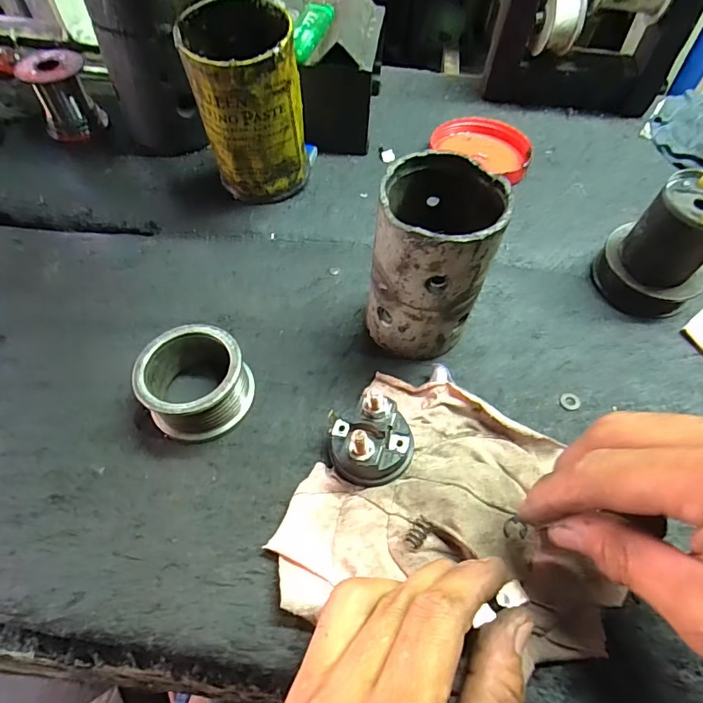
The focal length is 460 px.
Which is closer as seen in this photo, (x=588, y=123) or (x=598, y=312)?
(x=598, y=312)

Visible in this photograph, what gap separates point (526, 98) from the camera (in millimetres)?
487

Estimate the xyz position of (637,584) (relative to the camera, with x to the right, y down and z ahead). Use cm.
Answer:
(10.4, 8.5, 16.4)

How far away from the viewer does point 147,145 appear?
0.420 metres

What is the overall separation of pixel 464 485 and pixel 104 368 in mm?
241

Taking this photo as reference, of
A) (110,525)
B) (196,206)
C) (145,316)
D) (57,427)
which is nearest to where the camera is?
(110,525)

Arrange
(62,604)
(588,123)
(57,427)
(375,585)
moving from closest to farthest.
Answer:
1. (375,585)
2. (62,604)
3. (57,427)
4. (588,123)

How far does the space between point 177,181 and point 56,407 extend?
0.218 metres

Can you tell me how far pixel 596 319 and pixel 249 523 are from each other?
0.272m

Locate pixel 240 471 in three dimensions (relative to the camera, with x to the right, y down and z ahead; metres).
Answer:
(-0.064, 0.070, 0.267)

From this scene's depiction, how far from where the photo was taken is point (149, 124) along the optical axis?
1.325 feet

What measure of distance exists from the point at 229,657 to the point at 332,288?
0.231m

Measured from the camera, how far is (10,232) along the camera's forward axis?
1.221 feet

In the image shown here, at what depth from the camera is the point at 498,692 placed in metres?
0.166

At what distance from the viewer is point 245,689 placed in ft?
0.727

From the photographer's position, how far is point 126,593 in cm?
22.4

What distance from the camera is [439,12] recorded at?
229.2 centimetres

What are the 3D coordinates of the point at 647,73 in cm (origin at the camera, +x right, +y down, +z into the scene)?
(28.5, -26.6, 45.2)

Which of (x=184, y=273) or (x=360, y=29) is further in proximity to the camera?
(x=360, y=29)

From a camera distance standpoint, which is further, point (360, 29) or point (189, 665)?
point (360, 29)

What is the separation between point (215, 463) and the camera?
0.880 ft

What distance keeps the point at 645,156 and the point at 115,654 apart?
573 millimetres

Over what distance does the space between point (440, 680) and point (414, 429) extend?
0.450 feet
